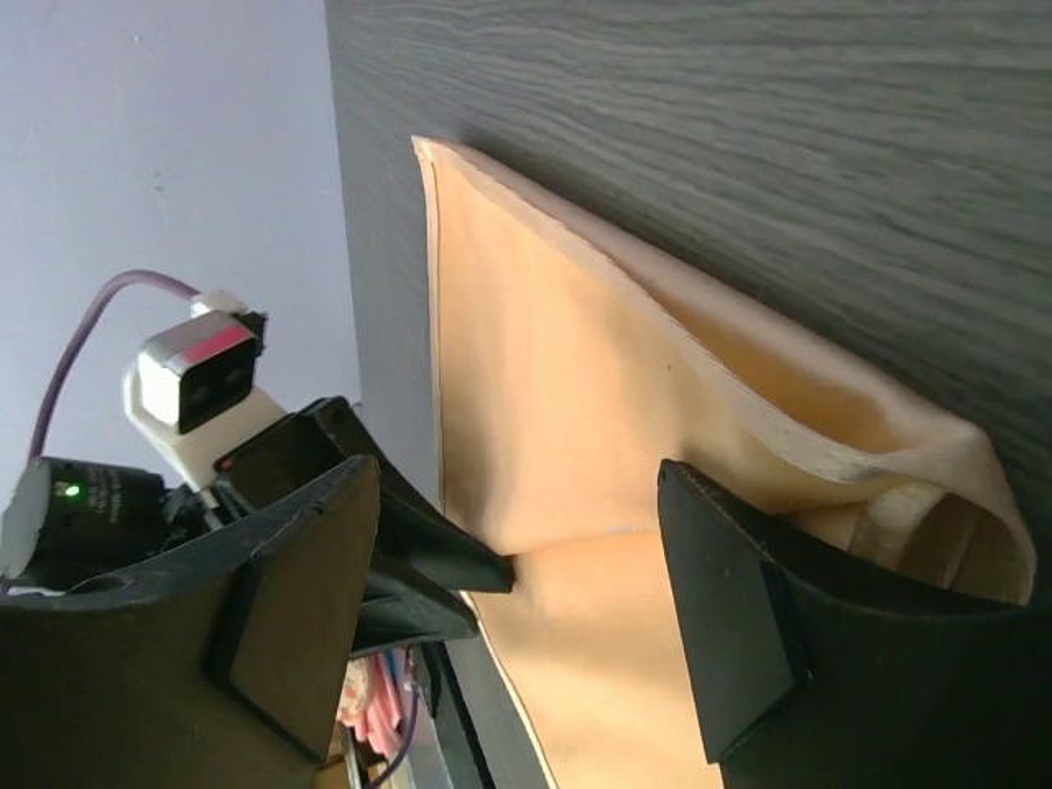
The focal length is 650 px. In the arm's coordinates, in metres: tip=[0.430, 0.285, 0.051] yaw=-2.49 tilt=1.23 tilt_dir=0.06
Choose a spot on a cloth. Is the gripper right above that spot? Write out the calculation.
Cloth: pixel (594, 360)
Going straight down, the gripper lands at: (634, 450)
Gap right in the picture ≈ -0.020 m
Gap up in the picture ≈ 0.019 m
Picture right, in the arm's axes = (cos(yaw), sin(yaw)) = (cos(-2.49), sin(-2.49)) = (-0.795, -0.606)
Picture up, in the arm's axes = (-sin(yaw), cos(yaw)) = (0.606, -0.795)
Move = gap right * picture right + gap up * picture up = -0.020 * (-0.795, -0.606) + 0.019 * (0.606, -0.795) = (0.027, -0.003) m
Target = tip + move = (0.430, 0.285) + (0.027, -0.003) = (0.457, 0.282) m
Length of the move = sqrt(0.027^2 + (-0.003)^2) = 0.027 m
Lined up (within 0.02 m)? 0.027 >= 0.02, so no
